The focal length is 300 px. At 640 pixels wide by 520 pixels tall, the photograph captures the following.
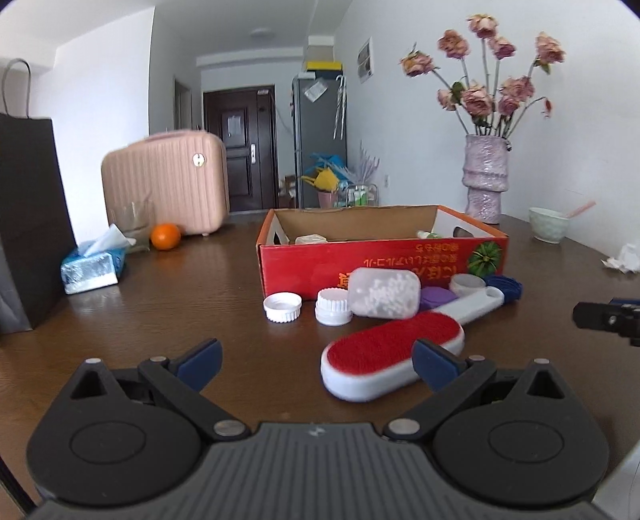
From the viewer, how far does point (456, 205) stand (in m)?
1.229

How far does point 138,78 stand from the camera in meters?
2.040

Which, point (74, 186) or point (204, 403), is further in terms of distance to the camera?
point (74, 186)

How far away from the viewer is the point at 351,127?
2806 mm

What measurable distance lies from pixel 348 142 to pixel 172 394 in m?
3.296

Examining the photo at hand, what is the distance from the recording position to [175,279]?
0.423m

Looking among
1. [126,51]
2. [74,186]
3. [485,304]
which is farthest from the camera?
[74,186]

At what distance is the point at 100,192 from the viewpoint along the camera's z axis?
2.350 metres

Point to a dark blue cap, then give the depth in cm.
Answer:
(505, 285), 31.8 cm

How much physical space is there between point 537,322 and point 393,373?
0.214 meters

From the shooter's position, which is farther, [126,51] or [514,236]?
[126,51]

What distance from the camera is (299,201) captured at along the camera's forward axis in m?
3.362

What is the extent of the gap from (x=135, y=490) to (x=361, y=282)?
24.2 cm

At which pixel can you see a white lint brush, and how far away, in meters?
(393, 354), 0.210 meters

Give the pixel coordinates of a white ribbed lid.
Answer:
(333, 307)

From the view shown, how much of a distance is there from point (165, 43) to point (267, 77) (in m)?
2.138

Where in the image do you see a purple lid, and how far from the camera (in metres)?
[438,296], 0.313 metres

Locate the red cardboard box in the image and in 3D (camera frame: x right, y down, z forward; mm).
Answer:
(380, 259), at (71, -9, 340)

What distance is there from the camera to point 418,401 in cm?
19.7

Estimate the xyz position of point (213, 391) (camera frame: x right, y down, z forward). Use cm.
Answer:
(-8.3, 9.8, 21.2)

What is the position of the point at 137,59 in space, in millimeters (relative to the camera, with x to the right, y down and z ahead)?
(-1752, -2003, 1957)

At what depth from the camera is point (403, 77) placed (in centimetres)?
151.2

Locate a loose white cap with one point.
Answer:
(281, 307)
